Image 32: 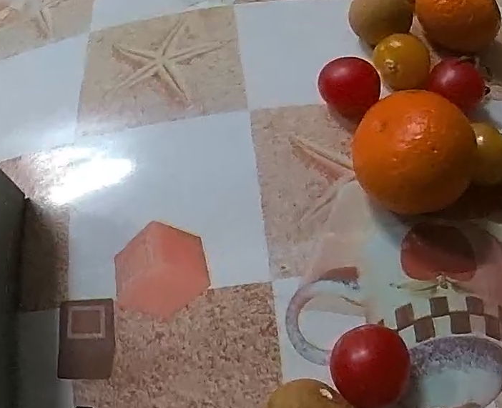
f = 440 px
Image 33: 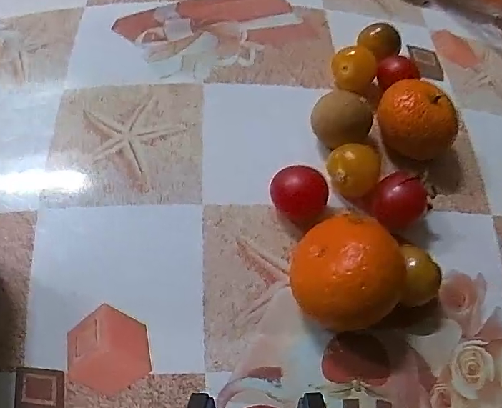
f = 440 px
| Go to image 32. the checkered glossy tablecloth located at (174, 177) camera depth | 14.8 centimeters |
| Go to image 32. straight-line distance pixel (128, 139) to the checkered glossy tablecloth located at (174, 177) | 2.6 centimeters |
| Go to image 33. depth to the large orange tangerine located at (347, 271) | 12.9 centimeters |
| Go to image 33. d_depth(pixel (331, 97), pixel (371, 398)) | 3.2 centimeters |
